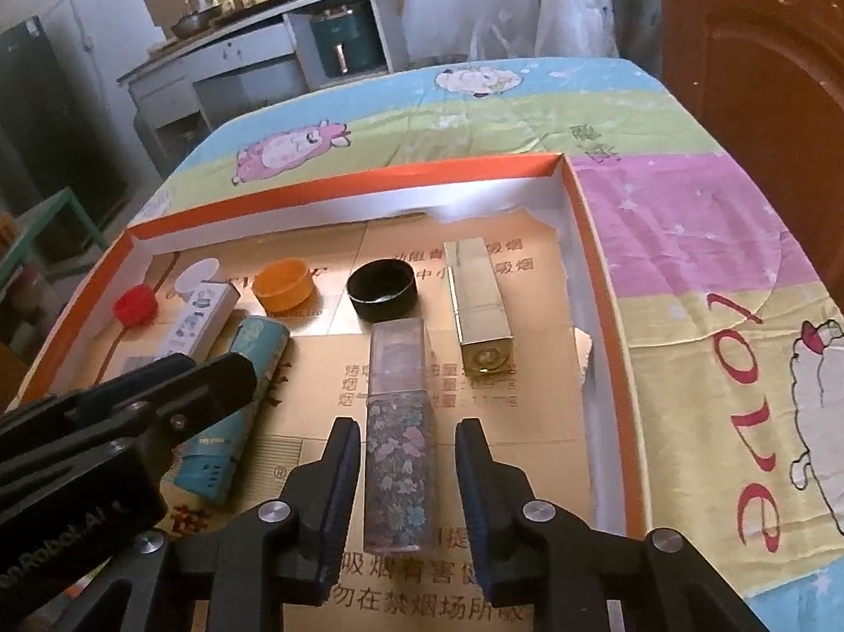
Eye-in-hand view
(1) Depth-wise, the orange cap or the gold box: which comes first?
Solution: The gold box.
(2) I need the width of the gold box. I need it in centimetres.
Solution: 1.8 cm.
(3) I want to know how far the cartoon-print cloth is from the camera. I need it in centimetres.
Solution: 11.0 cm.
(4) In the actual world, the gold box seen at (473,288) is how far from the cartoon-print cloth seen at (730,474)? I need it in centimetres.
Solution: 11.9 cm.
